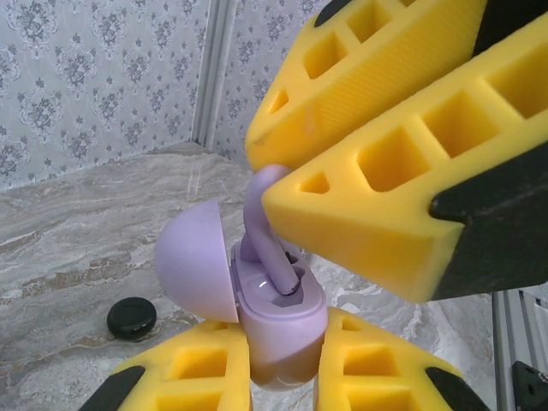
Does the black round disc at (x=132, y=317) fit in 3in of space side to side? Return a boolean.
True

